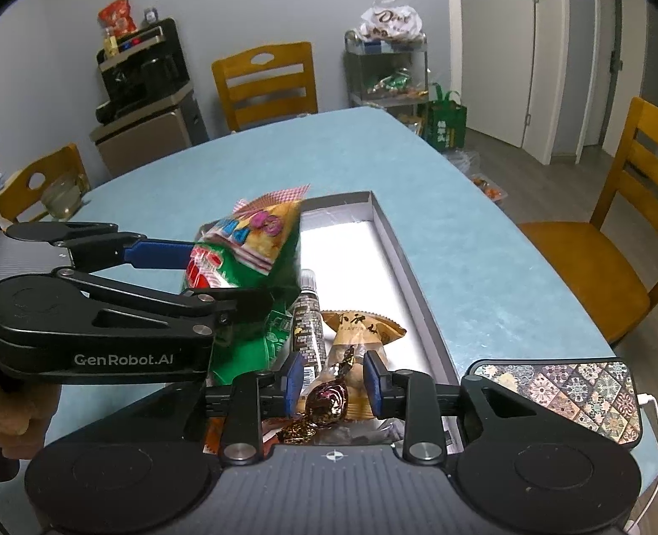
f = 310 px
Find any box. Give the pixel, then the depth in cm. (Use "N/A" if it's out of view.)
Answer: x=395, y=256, 26.6 centimeters
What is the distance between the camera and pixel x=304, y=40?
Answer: 114.5 centimeters
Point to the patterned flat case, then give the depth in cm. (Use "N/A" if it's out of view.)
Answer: x=571, y=395, 15.8 centimeters
